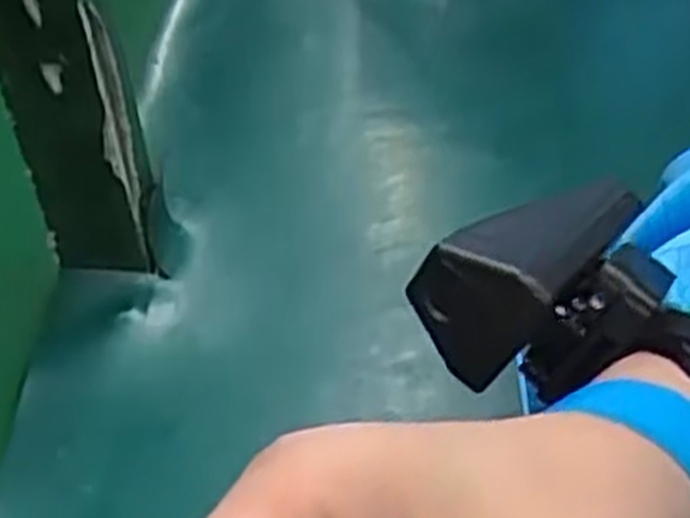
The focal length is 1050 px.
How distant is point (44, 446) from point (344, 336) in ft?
0.425

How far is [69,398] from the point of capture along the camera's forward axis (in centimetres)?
41.4

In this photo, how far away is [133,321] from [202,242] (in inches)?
2.56

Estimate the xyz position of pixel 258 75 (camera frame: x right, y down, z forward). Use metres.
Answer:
(-0.051, -0.106, 0.615)

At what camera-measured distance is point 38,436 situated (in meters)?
0.401

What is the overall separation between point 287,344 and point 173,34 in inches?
11.05

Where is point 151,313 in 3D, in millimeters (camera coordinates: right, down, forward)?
(-83, 23, 449)

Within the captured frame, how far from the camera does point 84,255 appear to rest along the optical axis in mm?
459

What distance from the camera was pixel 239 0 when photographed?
0.687 m

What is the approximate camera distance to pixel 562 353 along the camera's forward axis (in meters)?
0.243

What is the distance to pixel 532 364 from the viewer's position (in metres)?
0.247

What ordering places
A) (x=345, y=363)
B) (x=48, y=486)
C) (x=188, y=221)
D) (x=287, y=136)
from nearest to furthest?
(x=48, y=486)
(x=345, y=363)
(x=188, y=221)
(x=287, y=136)

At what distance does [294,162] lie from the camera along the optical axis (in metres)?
0.551

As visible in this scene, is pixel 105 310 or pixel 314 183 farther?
pixel 314 183

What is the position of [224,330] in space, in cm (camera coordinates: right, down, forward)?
(-5.1, 3.0, 44.5)

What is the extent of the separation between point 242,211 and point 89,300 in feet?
0.310

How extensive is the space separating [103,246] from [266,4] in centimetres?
28.6

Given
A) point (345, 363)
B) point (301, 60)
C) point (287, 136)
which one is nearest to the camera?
point (345, 363)

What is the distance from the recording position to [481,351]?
23.8 cm

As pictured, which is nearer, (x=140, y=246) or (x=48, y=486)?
(x=48, y=486)

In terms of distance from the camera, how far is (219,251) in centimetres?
49.0

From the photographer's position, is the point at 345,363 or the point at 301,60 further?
the point at 301,60

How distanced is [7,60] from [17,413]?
13.8 cm
